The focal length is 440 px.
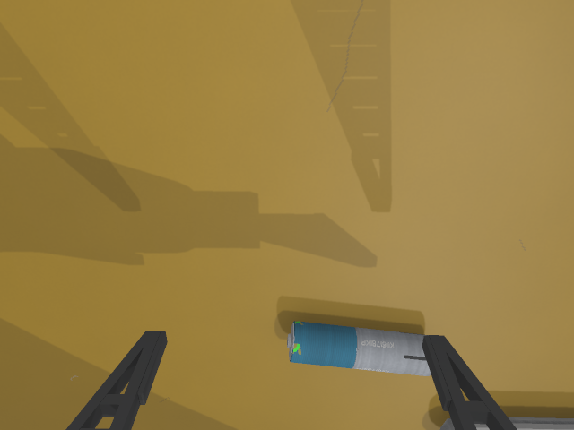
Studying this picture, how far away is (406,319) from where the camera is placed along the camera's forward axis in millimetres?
159

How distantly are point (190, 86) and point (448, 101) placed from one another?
2.80 inches

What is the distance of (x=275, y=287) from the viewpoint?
0.500 ft

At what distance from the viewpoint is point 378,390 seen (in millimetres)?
177

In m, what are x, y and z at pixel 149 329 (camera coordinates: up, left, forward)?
(-0.043, 0.052, 0.163)

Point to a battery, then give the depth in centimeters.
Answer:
(357, 348), 14.9 centimeters

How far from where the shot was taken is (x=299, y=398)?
0.181 metres

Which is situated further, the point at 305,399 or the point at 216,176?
the point at 305,399

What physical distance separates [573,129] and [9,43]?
0.156 meters

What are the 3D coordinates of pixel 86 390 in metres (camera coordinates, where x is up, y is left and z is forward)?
(-0.073, 0.083, 0.180)

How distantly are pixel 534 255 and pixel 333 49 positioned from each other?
9.5 centimetres

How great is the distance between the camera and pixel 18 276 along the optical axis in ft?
0.498

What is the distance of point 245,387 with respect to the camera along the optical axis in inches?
7.00

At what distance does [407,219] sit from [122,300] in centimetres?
10.3

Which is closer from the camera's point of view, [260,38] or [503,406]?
[260,38]

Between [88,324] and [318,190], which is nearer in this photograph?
[318,190]

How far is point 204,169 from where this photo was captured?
13.1 cm

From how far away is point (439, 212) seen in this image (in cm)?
13.7
